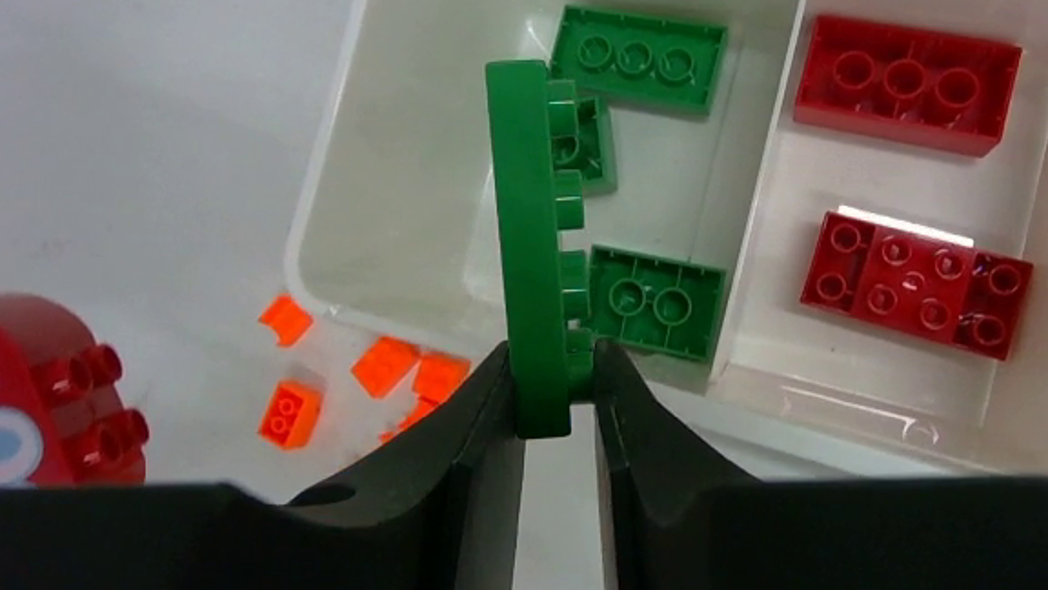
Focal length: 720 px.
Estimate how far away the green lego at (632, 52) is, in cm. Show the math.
Actual size ≈ 6.3 cm
Endpoints: (557, 34), (718, 73)
Size in the image = sqrt((718 - 557)^2 + (73 - 34)^2) = 166 px
Depth = focal length * actual size / size in the image = 720 * 6.3 / 166 = 27.3 cm
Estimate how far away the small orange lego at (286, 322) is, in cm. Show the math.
Actual size ≈ 1.9 cm
Endpoints: (269, 305), (301, 337)
Size in the image = sqrt((301 - 269)^2 + (337 - 305)^2) = 45 px
Depth = focal length * actual size / size in the image = 720 * 1.9 / 45 = 30.4 cm
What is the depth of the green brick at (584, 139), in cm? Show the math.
Actual size ≈ 3.5 cm
Endpoints: (584, 99), (584, 193)
Size in the image = 193 - 99 = 94 px
Depth = focal length * actual size / size in the image = 720 * 3.5 / 94 = 26.8 cm
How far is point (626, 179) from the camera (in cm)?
27.4
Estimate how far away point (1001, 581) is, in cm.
3.0
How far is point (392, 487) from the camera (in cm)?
7.6
